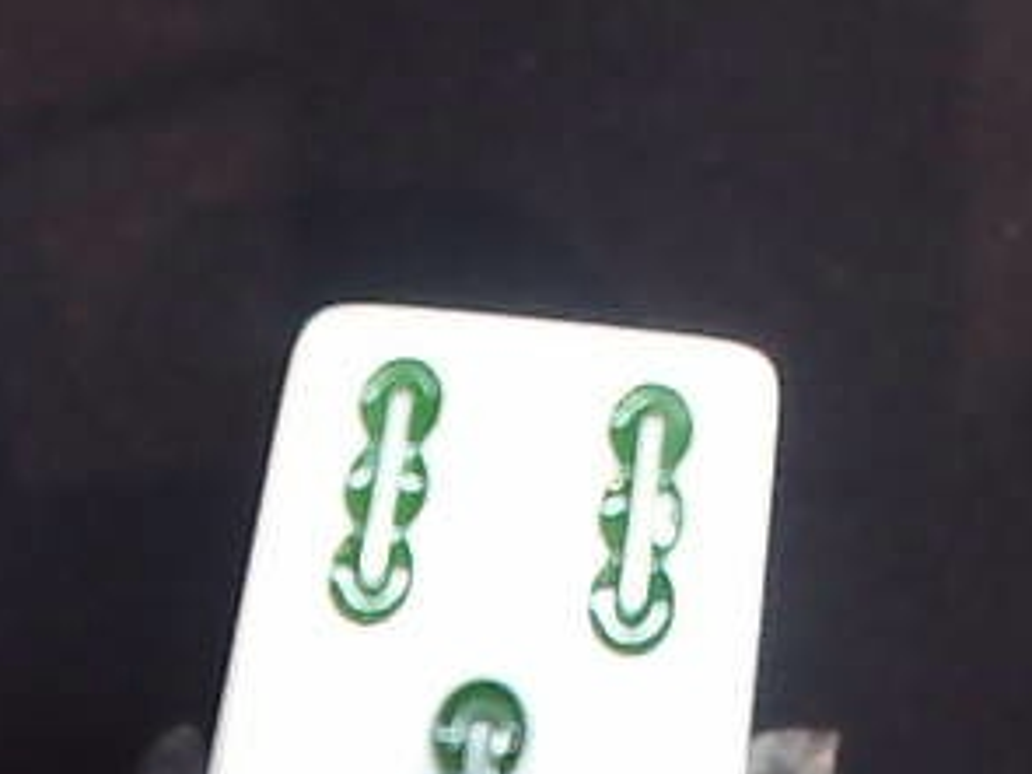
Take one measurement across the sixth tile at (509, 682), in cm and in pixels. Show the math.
True size ~ 3.2 cm
Edge pixels: (231, 654), (749, 707)
Apparent size = sqrt((749 - 231)**2 + (707 - 654)**2) = 521 px
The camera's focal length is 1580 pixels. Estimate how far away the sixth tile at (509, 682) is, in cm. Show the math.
Distance = focal length * true size / apparent size = 1580 * 3.2 / 521 = 9.7 cm
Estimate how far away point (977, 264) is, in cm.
13.8
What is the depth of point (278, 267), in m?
0.124
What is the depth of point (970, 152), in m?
0.137
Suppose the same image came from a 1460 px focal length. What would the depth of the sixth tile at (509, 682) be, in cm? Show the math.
Distance = focal length * true size / apparent size = 1460 * 3.2 / 521 = 9.0 cm
